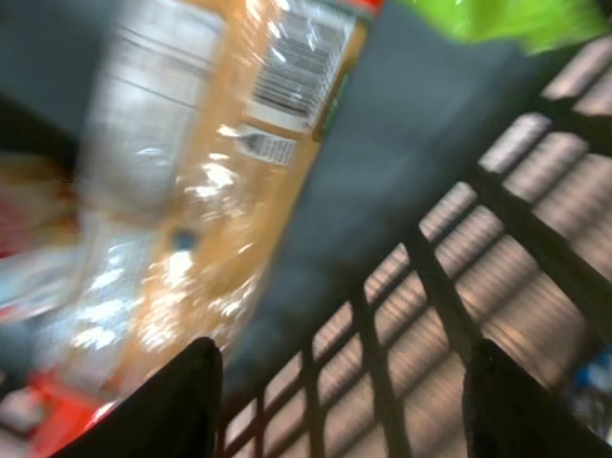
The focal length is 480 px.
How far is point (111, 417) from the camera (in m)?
0.06
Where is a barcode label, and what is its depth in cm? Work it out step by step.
Pixel: (265, 147)
Edge pixels: (239, 137), (294, 155)
Span in the image = sqrt((294 - 239)^2 + (155 - 137)^2) = 58 px
Actual span ≈ 2.2 cm
Distance = focal length * actual span / span in the image = 480 * 2.2 / 58 = 18.2 cm
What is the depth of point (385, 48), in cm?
20.2
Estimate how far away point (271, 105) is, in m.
0.18
